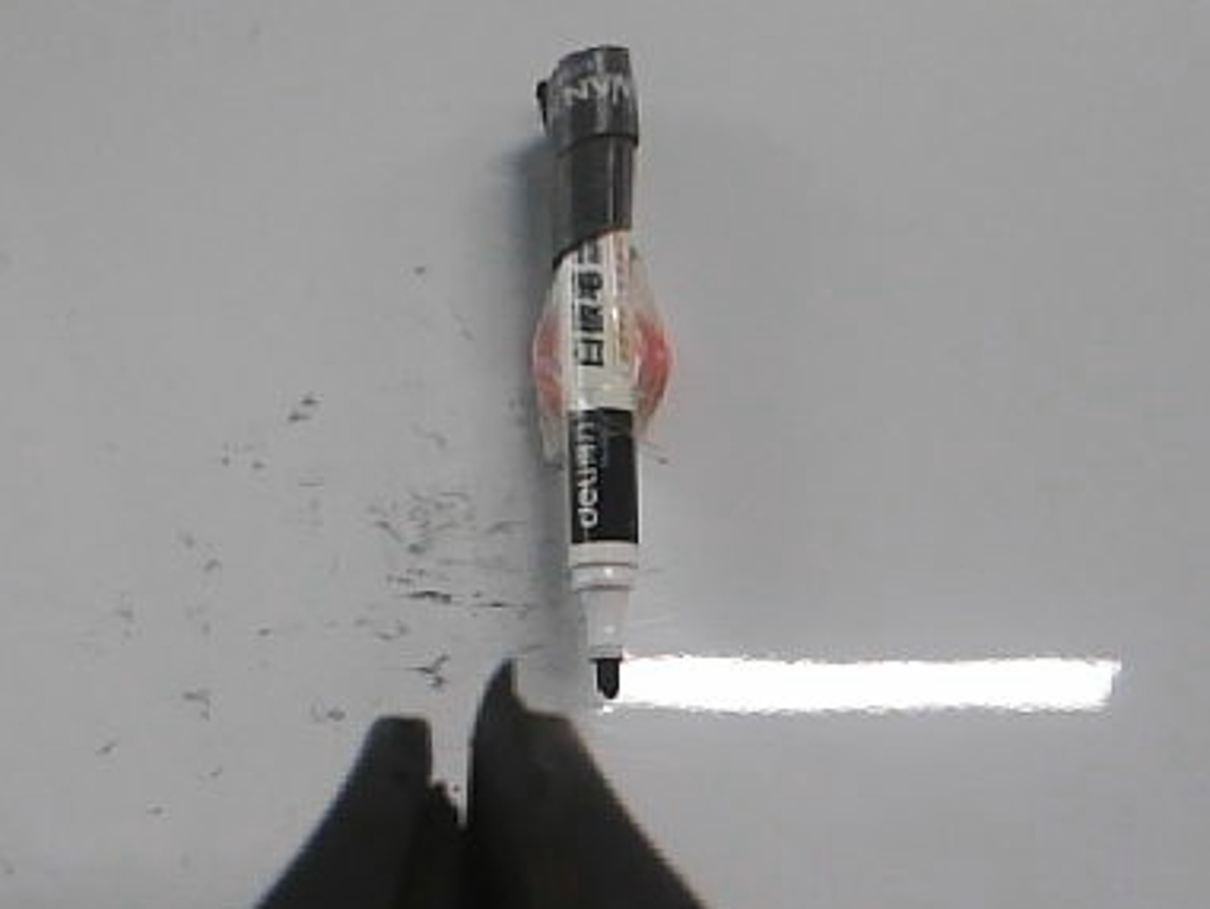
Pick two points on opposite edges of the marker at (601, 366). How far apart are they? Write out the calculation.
True size ≈ 13.5 cm
Edge pixels: (601, 49), (601, 694)
Size in the image = 694 - 49 = 645 px
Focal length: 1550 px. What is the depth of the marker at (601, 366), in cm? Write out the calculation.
Distance from the camera = focal length × true size / size in the image = 1550 × 13.5 / 645 = 32.4 cm
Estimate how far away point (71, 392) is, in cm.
34.6
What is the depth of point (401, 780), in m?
0.113
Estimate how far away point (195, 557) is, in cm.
33.9
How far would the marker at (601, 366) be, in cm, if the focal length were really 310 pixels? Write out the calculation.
Distance from the camera = focal length × true size / size in the image = 310 × 13.5 / 645 = 6.5 cm
